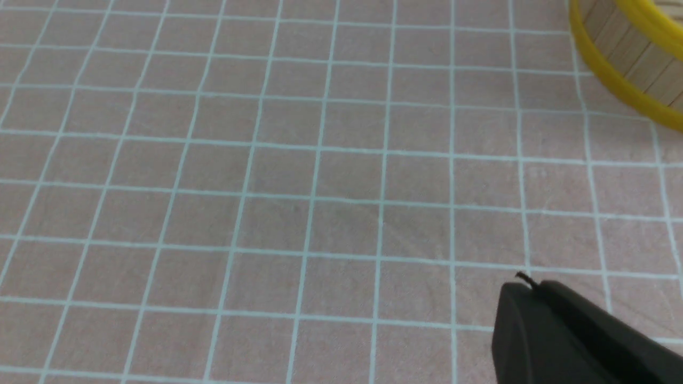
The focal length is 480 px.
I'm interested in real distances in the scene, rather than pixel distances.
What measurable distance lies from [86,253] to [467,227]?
0.251 metres

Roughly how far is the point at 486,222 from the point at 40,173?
31.2cm

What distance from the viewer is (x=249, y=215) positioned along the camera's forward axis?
32.6cm

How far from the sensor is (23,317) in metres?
0.297

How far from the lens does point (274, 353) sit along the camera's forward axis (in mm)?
286

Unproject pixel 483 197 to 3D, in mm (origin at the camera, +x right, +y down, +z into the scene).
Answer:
(95, -1, 333)

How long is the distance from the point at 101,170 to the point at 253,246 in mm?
126

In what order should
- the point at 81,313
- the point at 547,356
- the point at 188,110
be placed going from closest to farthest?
1. the point at 547,356
2. the point at 81,313
3. the point at 188,110

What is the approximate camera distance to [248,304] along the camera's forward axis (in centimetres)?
29.9

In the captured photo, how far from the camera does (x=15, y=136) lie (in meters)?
0.354

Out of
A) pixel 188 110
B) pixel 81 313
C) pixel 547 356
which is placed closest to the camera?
pixel 547 356

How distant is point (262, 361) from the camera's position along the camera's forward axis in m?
0.284

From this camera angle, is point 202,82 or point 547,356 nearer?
point 547,356

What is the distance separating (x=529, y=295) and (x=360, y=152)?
249 millimetres

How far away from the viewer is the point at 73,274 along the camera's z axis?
308 millimetres

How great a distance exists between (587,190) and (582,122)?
0.056m

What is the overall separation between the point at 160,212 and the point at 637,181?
33.2 cm

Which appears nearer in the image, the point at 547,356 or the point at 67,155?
the point at 547,356

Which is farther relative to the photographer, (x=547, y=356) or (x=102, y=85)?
(x=102, y=85)

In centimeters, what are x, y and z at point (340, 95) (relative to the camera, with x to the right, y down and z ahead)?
(-0.4, -7.9, 37.1)

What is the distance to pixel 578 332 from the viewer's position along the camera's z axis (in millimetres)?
94

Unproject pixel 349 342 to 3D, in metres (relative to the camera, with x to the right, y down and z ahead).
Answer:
(0.002, 0.086, 0.289)

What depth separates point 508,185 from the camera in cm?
33.7
